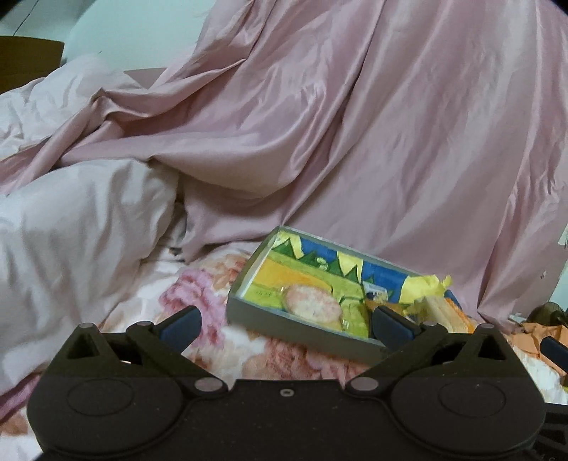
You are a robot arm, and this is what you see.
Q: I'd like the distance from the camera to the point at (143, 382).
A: It's about 5.4 centimetres away.
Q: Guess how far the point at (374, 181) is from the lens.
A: Maybe 55.6 centimetres.
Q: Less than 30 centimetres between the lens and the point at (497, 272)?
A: No.
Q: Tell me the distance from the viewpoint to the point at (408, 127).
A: Depth: 51.7 centimetres.
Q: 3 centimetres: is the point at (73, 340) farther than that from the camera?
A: Yes.
